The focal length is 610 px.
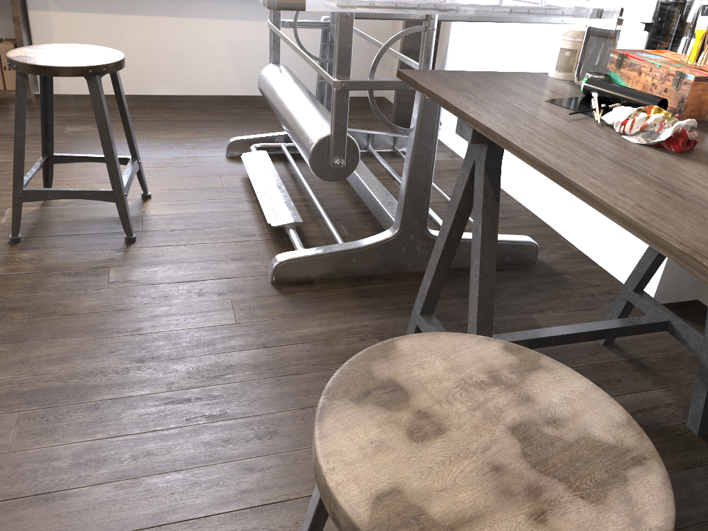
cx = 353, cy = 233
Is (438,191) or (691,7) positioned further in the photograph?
(438,191)

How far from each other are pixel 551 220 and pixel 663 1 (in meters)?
1.10

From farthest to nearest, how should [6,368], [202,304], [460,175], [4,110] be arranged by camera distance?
[4,110]
[202,304]
[6,368]
[460,175]

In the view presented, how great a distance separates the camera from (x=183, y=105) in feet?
10.5

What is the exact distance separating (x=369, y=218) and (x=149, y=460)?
1211 millimetres

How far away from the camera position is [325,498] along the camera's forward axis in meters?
0.50

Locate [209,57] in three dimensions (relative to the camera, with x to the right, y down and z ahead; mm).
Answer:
(-790, -958, 3338)

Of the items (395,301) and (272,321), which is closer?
(272,321)

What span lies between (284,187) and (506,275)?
810mm

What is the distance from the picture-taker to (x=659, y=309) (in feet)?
4.63

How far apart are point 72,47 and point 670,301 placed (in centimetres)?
194

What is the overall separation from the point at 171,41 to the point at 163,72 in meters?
0.17

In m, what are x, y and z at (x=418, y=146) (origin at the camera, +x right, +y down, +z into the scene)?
(0.18, -0.24, 1.66)

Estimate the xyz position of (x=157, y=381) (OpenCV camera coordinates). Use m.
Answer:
(-0.43, 0.32, 1.33)

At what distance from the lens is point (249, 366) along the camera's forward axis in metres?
1.40

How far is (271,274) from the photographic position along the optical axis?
5.61 ft

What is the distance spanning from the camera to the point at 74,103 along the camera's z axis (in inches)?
121

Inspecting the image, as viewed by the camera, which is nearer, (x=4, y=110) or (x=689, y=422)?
(x=689, y=422)

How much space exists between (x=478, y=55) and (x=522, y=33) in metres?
0.34

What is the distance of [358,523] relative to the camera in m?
0.46

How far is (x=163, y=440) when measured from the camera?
1183mm

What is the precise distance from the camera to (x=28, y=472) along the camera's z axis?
3.57 ft

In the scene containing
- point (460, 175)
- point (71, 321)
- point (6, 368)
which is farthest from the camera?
point (71, 321)
